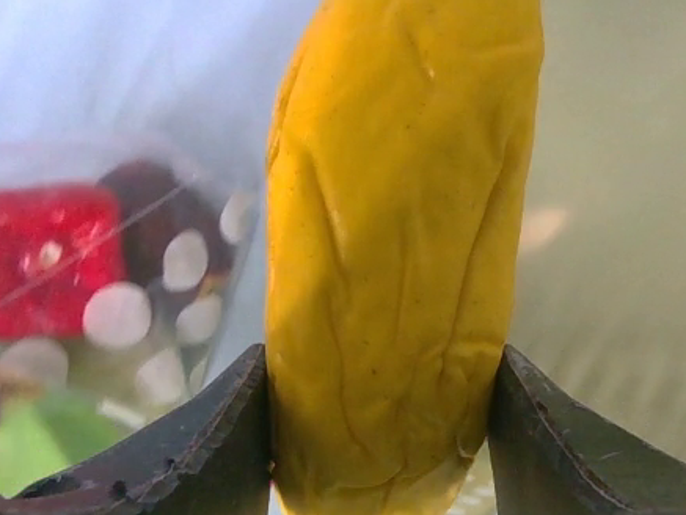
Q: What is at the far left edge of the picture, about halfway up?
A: It is a bright red, squarish shape with a small pale spot on it.
Q: Between the point at pixel (399, 200) and point (551, 424), how far is it in m?
A: 0.041
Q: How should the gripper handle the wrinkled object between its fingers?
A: Hold it with a gentle, steady grip, since its creased surface looks soft and could be squashed.
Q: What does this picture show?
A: A dark two-fingered gripper holds a wrinkled yellow object up close, with a blurry background that includes a red shape, a green shape and pale round spots.
